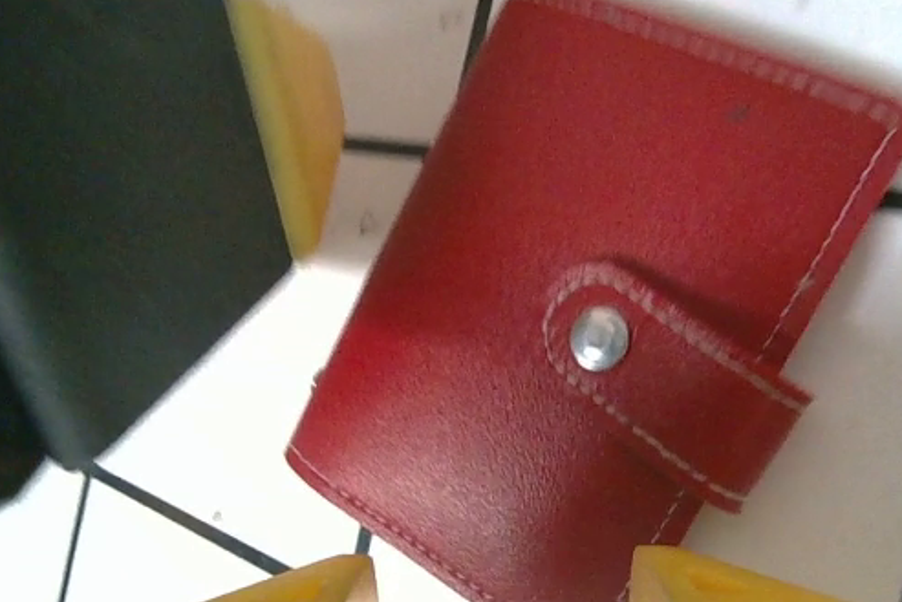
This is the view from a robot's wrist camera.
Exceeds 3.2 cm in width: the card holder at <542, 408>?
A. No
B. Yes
B
